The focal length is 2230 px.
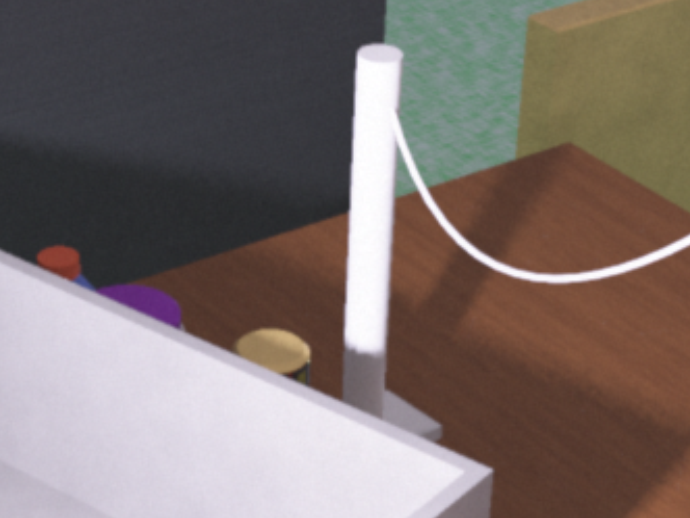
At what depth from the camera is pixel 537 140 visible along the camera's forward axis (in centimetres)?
291.7

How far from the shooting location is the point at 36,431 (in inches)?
61.12

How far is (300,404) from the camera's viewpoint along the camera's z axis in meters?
1.38

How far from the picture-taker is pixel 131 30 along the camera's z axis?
2091mm

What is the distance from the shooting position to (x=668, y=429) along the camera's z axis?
1664mm

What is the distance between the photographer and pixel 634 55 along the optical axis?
2.93 m

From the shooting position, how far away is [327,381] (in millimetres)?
1703

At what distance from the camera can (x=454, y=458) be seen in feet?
4.34
